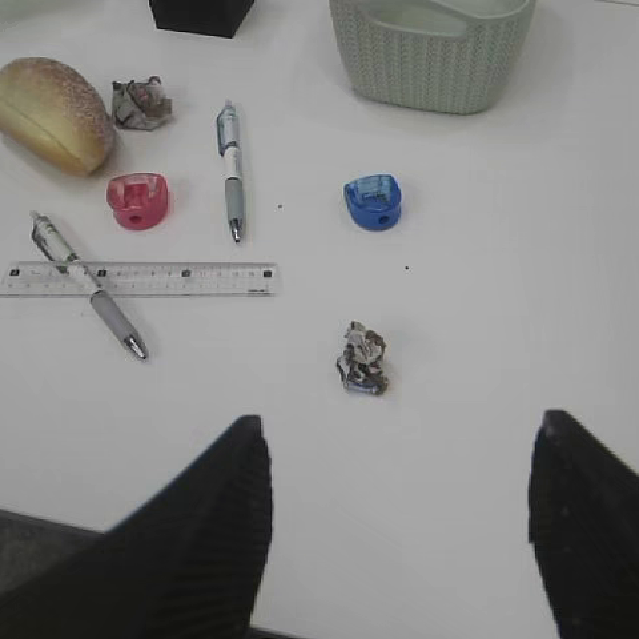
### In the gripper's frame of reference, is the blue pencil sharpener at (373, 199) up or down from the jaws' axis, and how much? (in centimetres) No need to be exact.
5 centimeters down

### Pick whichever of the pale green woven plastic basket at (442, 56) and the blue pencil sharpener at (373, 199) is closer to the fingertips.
the blue pencil sharpener

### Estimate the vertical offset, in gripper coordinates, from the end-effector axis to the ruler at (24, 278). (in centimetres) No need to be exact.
9 centimeters down

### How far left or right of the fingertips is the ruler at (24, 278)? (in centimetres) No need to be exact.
23 centimeters to the left

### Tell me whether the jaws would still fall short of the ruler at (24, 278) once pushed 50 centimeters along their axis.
no

